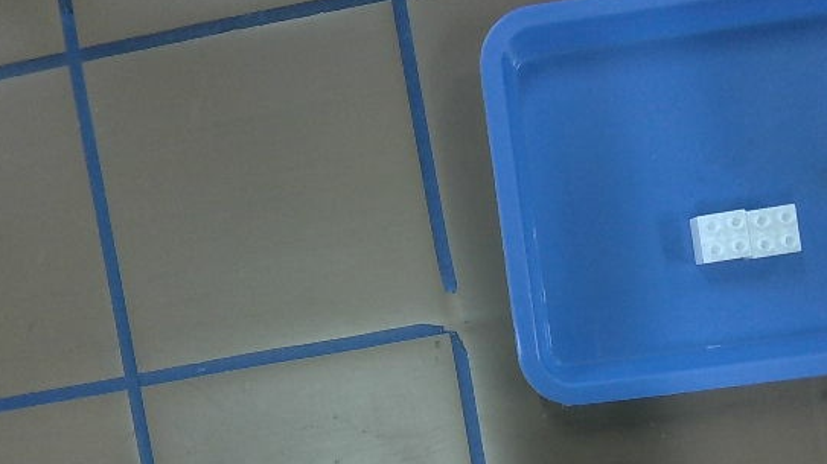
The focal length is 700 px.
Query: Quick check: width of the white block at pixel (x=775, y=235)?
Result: 1.2 in
